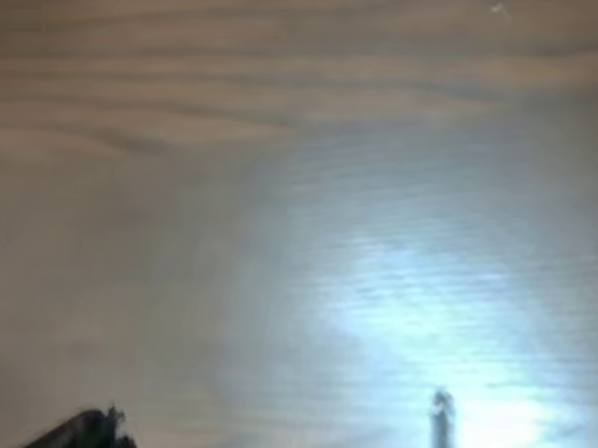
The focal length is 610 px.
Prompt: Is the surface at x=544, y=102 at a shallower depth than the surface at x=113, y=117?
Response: yep

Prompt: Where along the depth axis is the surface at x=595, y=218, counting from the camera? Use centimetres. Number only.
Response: 27.2

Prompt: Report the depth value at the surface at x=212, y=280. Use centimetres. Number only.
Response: 34.5

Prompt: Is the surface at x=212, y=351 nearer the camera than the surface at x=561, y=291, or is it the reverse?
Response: surface at x=561, y=291

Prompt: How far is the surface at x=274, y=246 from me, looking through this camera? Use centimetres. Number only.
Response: 32.6

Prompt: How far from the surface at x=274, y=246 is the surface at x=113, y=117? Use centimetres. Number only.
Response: 10.4

